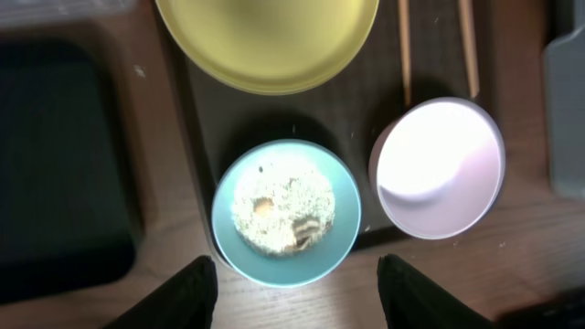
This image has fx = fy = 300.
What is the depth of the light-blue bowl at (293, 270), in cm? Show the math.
True size ≈ 12.2 cm
Edges: (212, 213), (360, 213)
Size in pixels = 360 − 212 = 148 px
Distance from the camera = focal length × true size / size in pixels = 300 × 12.2 / 148 = 24.7 cm
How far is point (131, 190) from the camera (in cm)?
25.9
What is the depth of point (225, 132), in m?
0.27
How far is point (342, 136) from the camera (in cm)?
28.2
